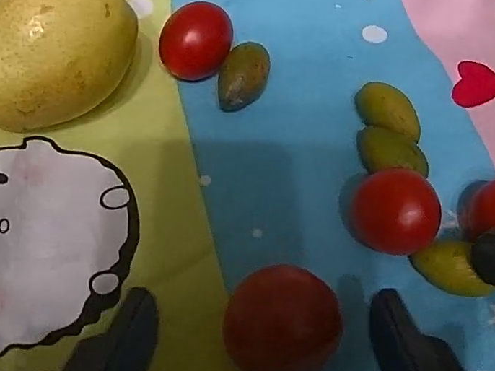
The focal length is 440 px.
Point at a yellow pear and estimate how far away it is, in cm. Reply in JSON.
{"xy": [54, 44], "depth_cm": 12.0}
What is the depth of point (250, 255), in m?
0.143
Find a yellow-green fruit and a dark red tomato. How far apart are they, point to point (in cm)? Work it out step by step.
Yellow-green fruit: at (383, 105), depth ≈ 16.9 cm
Dark red tomato: at (283, 317), depth ≈ 10.9 cm
Gap in the image plane ≈ 7.7 cm
Depth gap = 16.9 − 10.9 = 6.0 cm
Straight-line distance = √(gap in the image plane² + depth gap²) = √(7.7² + 6.0²) = 9.8 cm
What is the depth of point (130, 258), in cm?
13.5
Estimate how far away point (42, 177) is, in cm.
13.8
